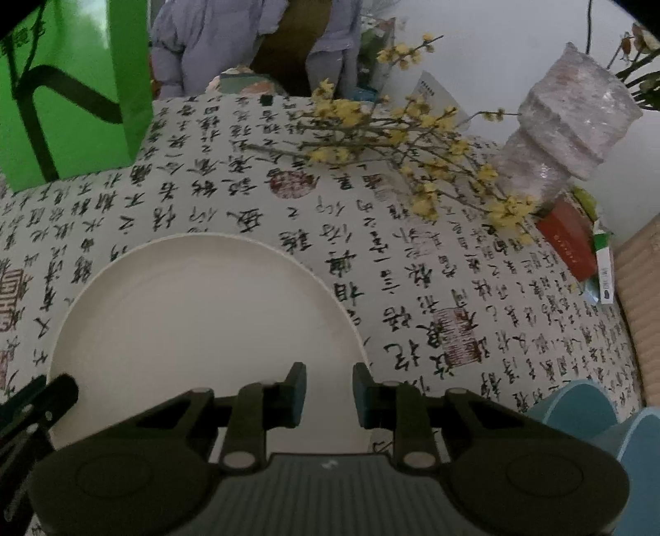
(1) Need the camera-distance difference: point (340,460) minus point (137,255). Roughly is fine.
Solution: -12 cm.
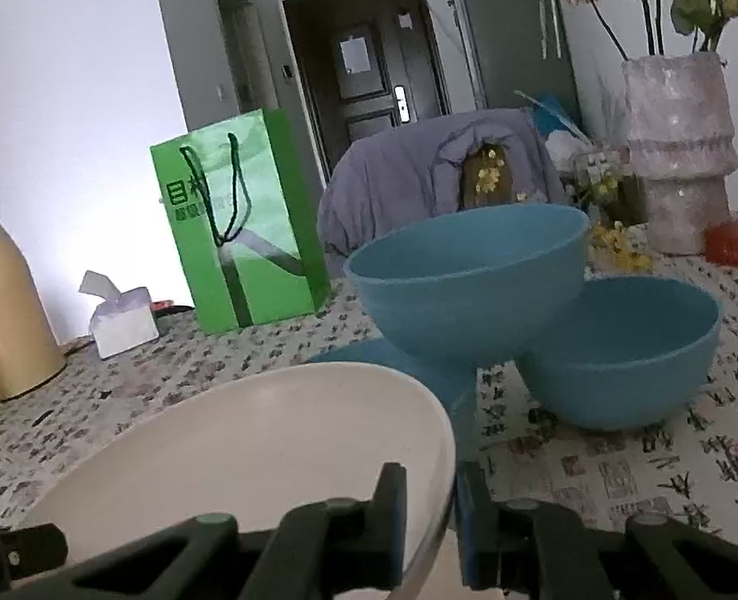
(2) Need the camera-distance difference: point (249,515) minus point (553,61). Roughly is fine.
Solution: -279 cm.
